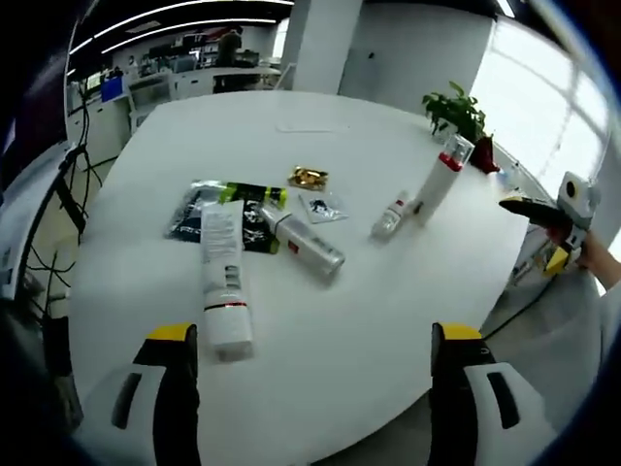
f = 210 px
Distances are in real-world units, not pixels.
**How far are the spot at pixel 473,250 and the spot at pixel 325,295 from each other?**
12.6in

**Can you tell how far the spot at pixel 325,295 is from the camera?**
8.4in

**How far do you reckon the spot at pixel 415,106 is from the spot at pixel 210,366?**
122.2in

